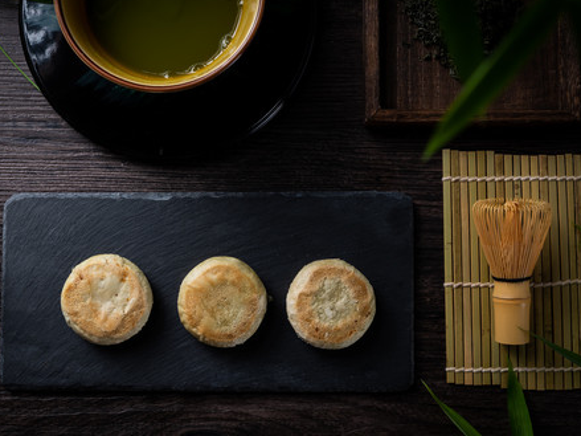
### what's the real distance the bamboo tea whisk located at (511, 259) to the round pastry located at (106, 300)
28.7 centimeters

### how far away is the surface at (320, 114) from the camera in this shot
66.2 centimeters

### If you measured straight from the surface at (53, 81) to the surface at (320, 114) with a ruler, what would you get?
19.3 centimeters

### Distance from the surface at (561, 178) to the surface at (356, 215)?
15.1 centimeters

### Report the depth value at the round pastry located at (106, 300).
65.0 centimeters

### What depth does the camera see the bamboo tea whisk located at (511, 259) at?
63.5 centimeters

### distance from camera to the surface at (561, 178)?
65.9 centimeters

### Camera distance of the surface at (356, 215)?
66.2 centimeters

